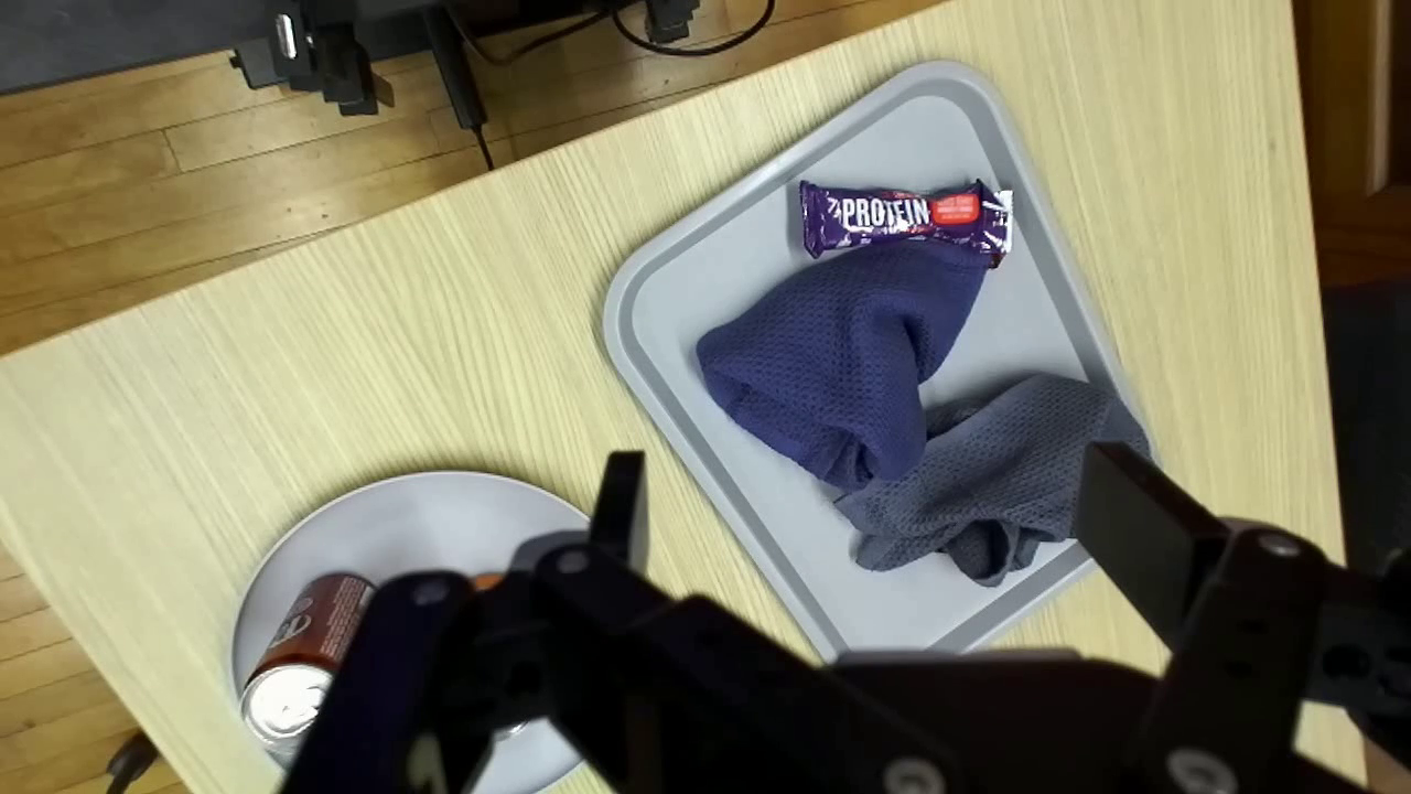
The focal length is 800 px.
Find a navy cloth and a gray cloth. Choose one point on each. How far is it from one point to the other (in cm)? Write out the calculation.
Navy cloth: pixel (816, 365), depth ≈ 49.5 cm
Gray cloth: pixel (982, 503), depth ≈ 52.0 cm
Difference in the image plane ≈ 14.2 cm
Depth difference = 52.0 - 49.5 = 2.5 cm
Distance = √(difference in the image plane² + depth difference²) = √(14.2² + 2.5²) = 14.4 cm
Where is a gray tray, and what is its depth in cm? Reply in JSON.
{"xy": [923, 139], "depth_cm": 53.2}
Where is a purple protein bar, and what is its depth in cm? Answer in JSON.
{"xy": [962, 216], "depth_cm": 52.6}
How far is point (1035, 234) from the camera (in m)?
0.560
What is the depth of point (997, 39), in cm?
52.7
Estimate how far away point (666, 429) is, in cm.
53.2
